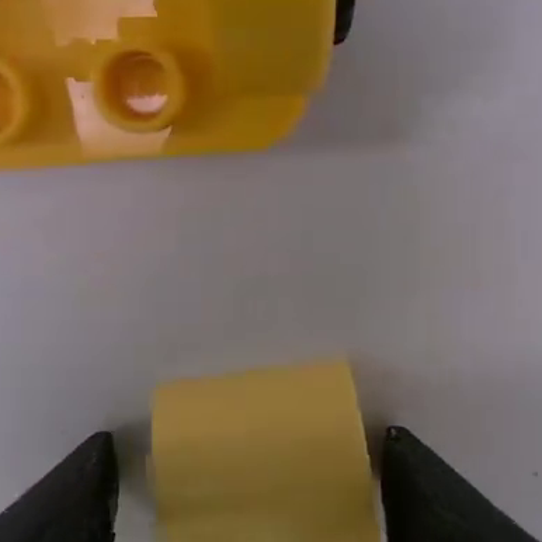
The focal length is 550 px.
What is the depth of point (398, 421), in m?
0.092
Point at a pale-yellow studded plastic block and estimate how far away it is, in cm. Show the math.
Pixel: (263, 483)
Edge pixels: (155, 494), (371, 475)
Size in pixels = sqrt((371 - 155)^2 + (494 - 475)^2) = 217 px
True size ≈ 3.0 cm
Depth = focal length * true size / size in pixels = 550 * 3.0 / 217 = 7.6 cm
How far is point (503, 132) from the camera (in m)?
0.076
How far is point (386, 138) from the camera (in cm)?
7.7
